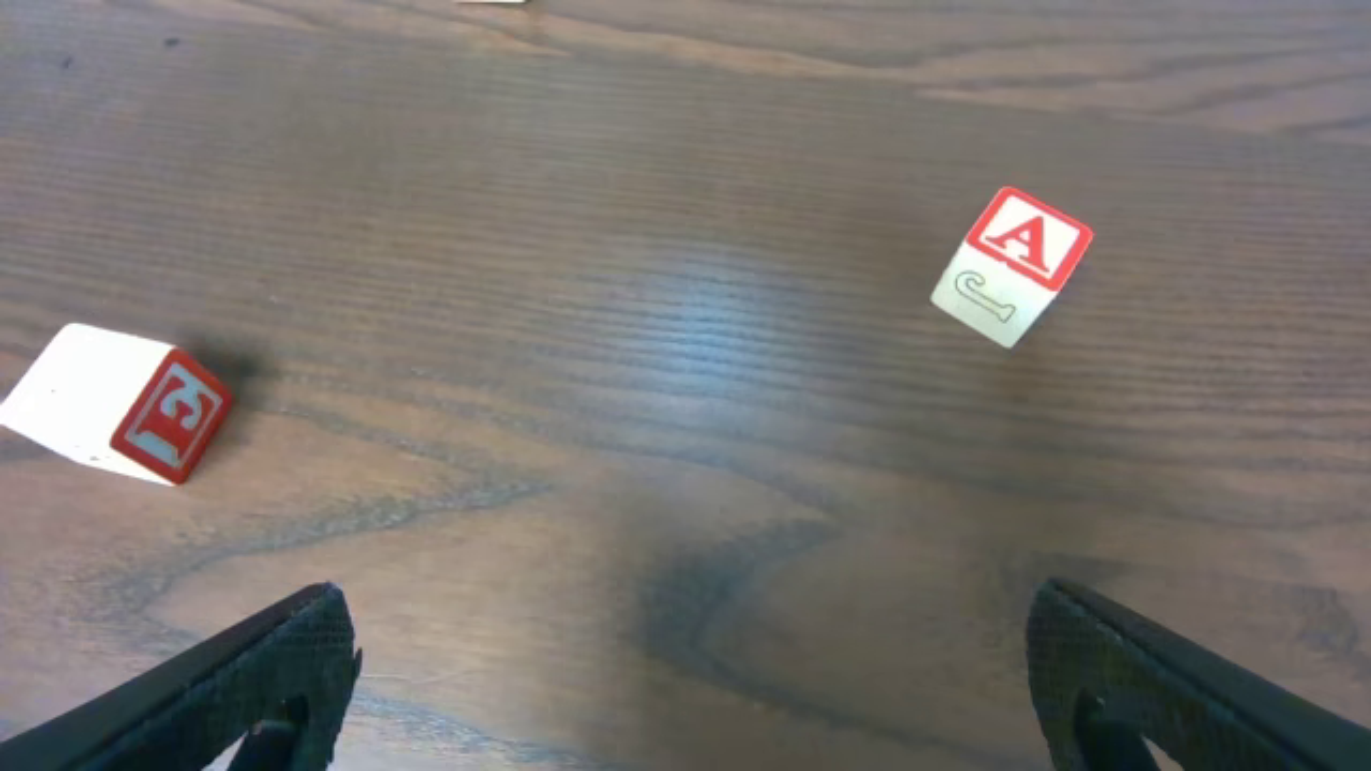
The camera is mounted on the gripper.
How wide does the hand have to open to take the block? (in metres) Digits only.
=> 0.029
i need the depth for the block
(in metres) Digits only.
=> 0.196
